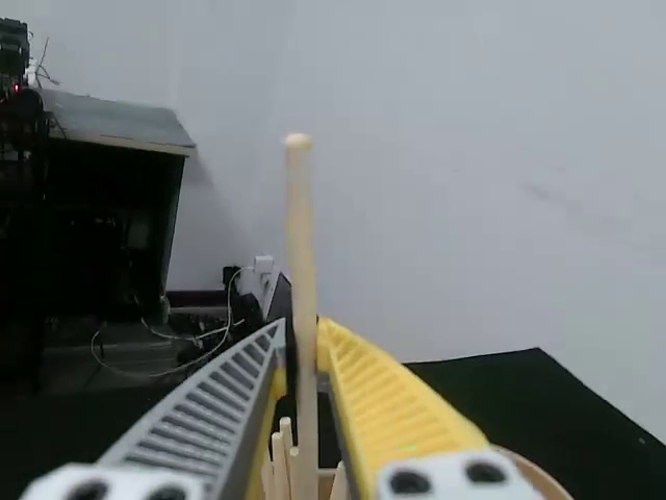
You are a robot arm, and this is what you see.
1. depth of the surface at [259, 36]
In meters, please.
roughly 1.485 meters
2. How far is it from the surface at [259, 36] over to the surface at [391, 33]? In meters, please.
roughly 0.591 meters
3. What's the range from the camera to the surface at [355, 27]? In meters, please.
roughly 1.161 meters
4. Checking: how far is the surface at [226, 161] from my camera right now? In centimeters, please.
roughly 158.6 centimeters
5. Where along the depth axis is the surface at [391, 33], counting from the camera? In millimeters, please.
roughly 1056 millimeters
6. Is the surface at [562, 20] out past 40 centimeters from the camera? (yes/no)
yes
